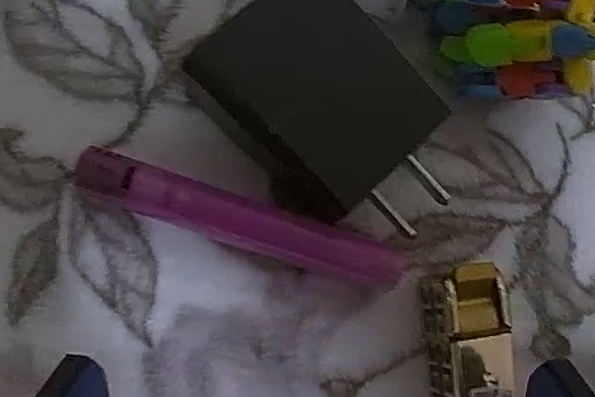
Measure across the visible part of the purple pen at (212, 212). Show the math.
True size ≈ 7.9 cm
Endpoints: (76, 166), (400, 275)
Size in pixels = √((400 − 76)² + (275 − 166)²) = 342 px
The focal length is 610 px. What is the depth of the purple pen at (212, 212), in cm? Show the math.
Depth = focal length × true size / size in pixels = 610 × 7.9 / 342 = 14.1 cm
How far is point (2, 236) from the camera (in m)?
0.143
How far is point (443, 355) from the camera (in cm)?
13.8
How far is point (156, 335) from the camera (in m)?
0.143
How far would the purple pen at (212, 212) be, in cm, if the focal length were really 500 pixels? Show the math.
Depth = focal length × true size / size in pixels = 500 × 7.9 / 342 = 11.5 cm
